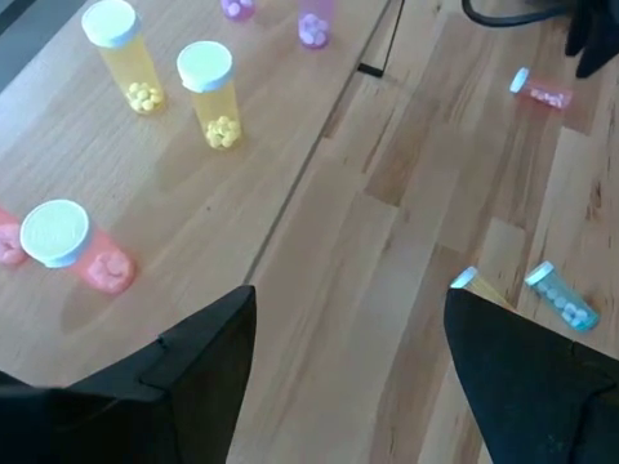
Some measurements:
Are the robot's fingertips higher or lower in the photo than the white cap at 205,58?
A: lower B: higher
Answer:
A: lower
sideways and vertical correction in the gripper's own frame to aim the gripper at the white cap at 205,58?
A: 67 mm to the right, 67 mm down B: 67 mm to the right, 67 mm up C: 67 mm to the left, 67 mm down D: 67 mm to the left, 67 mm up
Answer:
D: 67 mm to the left, 67 mm up
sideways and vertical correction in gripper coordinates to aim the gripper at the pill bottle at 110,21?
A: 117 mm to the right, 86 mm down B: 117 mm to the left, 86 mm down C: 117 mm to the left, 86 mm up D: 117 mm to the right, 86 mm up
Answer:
C: 117 mm to the left, 86 mm up
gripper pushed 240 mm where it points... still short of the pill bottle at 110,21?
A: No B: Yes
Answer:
A: No
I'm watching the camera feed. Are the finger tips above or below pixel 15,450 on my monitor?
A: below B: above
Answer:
B: above
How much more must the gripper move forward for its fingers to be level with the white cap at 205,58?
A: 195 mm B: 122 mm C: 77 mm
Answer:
B: 122 mm
